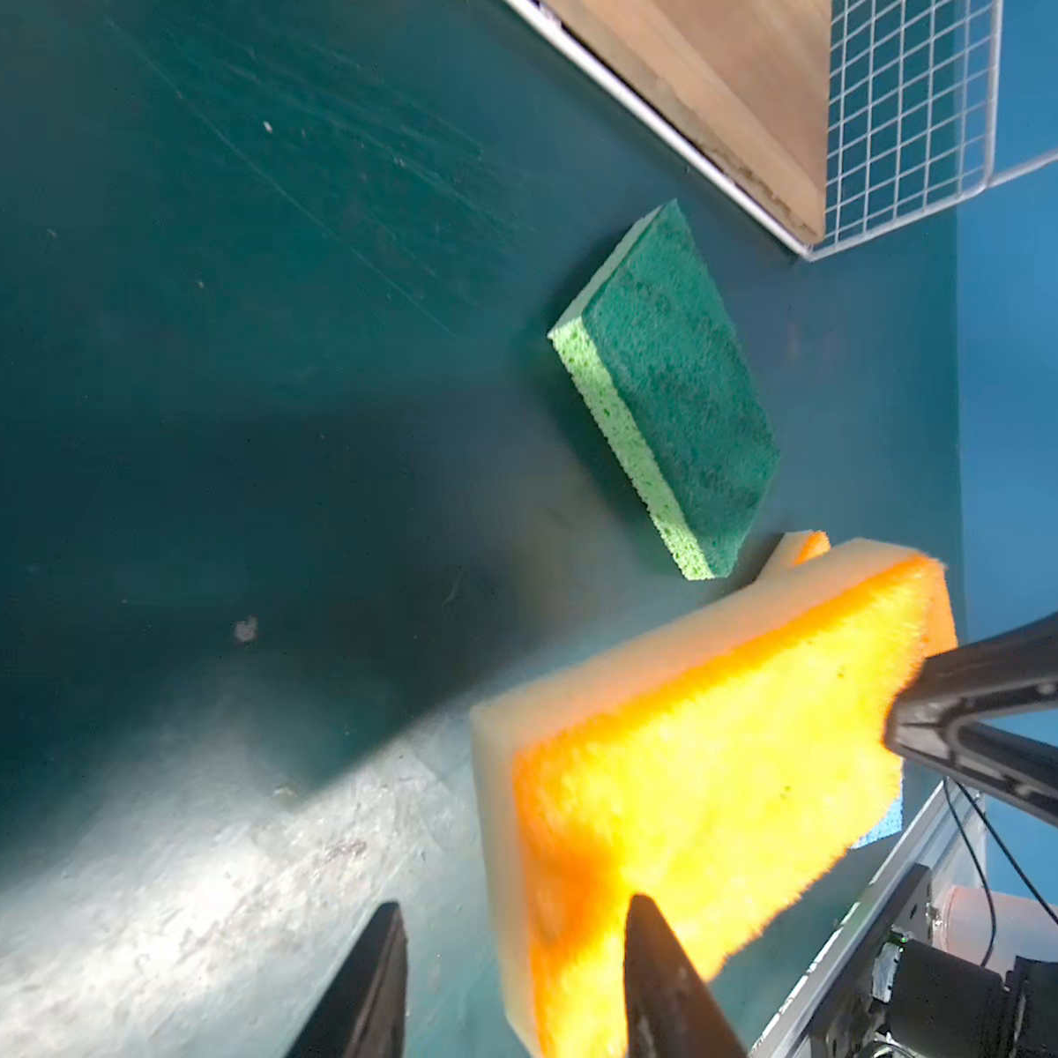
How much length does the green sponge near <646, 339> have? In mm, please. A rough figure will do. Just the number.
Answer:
116
